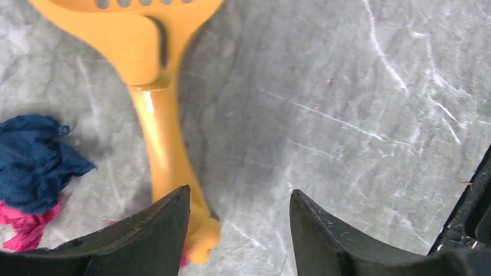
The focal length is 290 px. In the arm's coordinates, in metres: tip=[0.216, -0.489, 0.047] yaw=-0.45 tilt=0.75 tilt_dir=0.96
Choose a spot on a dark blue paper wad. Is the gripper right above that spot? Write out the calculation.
Dark blue paper wad: pixel (25, 161)
Where the gripper would land: (233, 181)
Gap right in the picture ≈ -0.104 m
Gap up in the picture ≈ 0.018 m
Picture right, in the arm's axes = (cos(yaw), sin(yaw)) = (cos(-0.45), sin(-0.45)) = (0.900, -0.435)
Picture up, in the arm's axes = (-sin(yaw), cos(yaw)) = (0.435, 0.900)
Move = gap right × picture right + gap up × picture up = -0.104 × (0.900, -0.435) + 0.018 × (0.435, 0.900) = (-0.086, 0.061) m
New position = tip + move = (0.216, -0.489) + (-0.086, 0.061) = (0.130, -0.428) m
Distance to move = √((-0.086)² + 0.061²) = 0.105 m
Lined up (within 0.02 m)? 0.105 ≥ 0.02, so no
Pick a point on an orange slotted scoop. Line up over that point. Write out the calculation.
Orange slotted scoop: pixel (159, 126)
Where the gripper would land: (233, 181)
Gap right in the picture ≈ -0.040 m
Gap up in the picture ≈ 0.034 m
Picture right, in the arm's axes = (cos(yaw), sin(yaw)) = (cos(-0.45), sin(-0.45)) = (0.900, -0.435)
Picture up, in the arm's axes = (-sin(yaw), cos(yaw)) = (0.435, 0.900)
Move = gap right × picture right + gap up × picture up = -0.040 × (0.900, -0.435) + 0.034 × (0.435, 0.900) = (-0.021, 0.048) m
New position = tip + move = (0.216, -0.489) + (-0.021, 0.048) = (0.195, -0.441) m
Distance to move = √((-0.021)² + 0.048²) = 0.052 m
Lined up before the move (within 0.02 m)? 0.052 ≥ 0.02, so no
